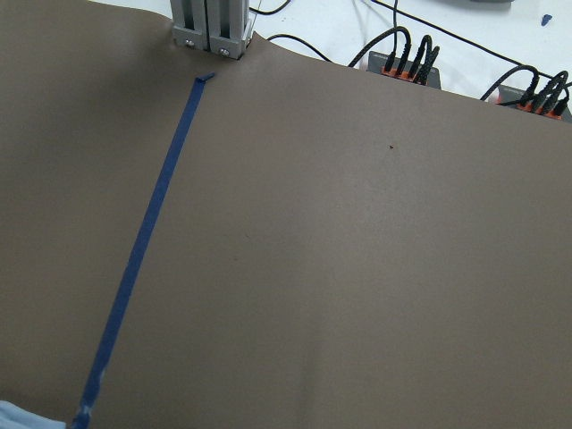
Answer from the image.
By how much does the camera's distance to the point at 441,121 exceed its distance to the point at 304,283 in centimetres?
7.1
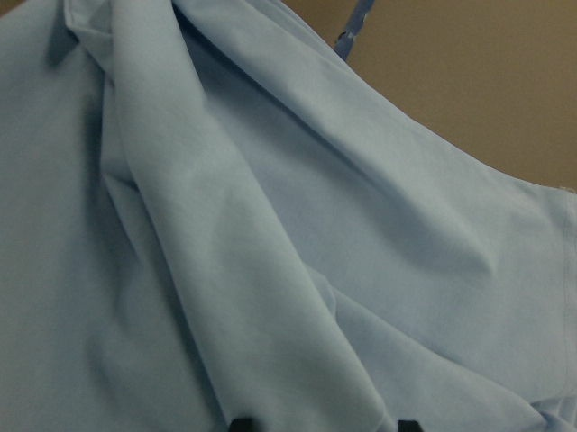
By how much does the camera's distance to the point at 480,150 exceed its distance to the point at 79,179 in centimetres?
8.9
